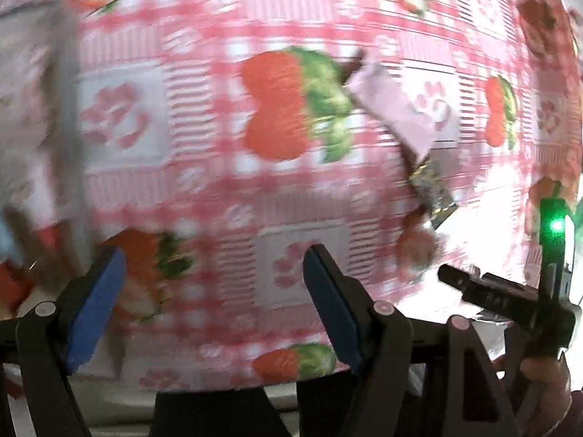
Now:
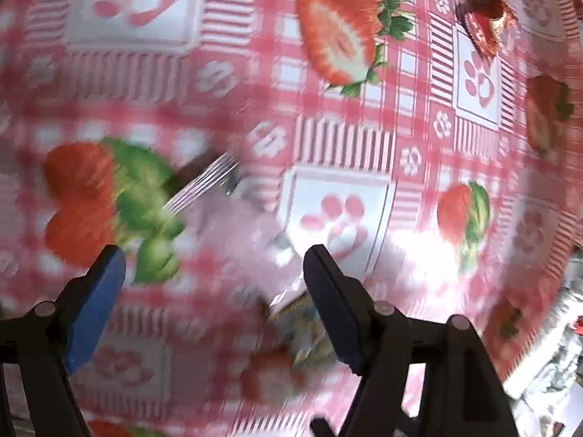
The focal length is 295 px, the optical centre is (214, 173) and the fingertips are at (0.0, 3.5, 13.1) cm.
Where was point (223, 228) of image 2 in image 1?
[383, 101]
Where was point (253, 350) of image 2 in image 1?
[403, 214]
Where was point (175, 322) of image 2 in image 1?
[352, 194]
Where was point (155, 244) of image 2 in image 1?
[337, 123]
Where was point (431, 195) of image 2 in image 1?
[478, 82]
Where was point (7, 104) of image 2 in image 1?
[191, 29]
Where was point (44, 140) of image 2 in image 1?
[235, 53]
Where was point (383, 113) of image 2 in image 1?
[438, 29]
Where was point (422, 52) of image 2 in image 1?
out of view
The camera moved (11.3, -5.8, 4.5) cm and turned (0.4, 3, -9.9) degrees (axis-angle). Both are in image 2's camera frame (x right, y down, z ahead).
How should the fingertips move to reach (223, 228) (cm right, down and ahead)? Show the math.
In image 1: (383, 101)
Lens distortion: too large to triangulate
Depth ~ 15.7 cm
Right of the camera = (x - centre x) * depth / focal length = (223 - 214) * 15.7 / 295 = 0.5 cm
Down from the camera = (y - centre y) * depth / focal length = (228 - 173) * 15.7 / 295 = 2.9 cm
From the fingertips = (right, down, depth) - fingertips = (0.5, 2.9, 15.7) - (0.0, 3.5, 13.1) = (0.5, -0.6, 2.6) cm
Would the fingertips close on that exact spot? no
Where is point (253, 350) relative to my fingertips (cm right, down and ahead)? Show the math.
In image 1: (403, 214)
Lens distortion: too large to triangulate
Depth ~ 17.5 cm
Right of the camera ~ 2.6 cm
Down from the camera ~ 12.2 cm
From the fingertips = (right, down, depth) - fingertips = (2.6, 12.2, 17.5) - (0.0, 3.5, 13.1) = (2.6, 8.7, 4.4) cm
Would the fingertips close on that exact spot? no
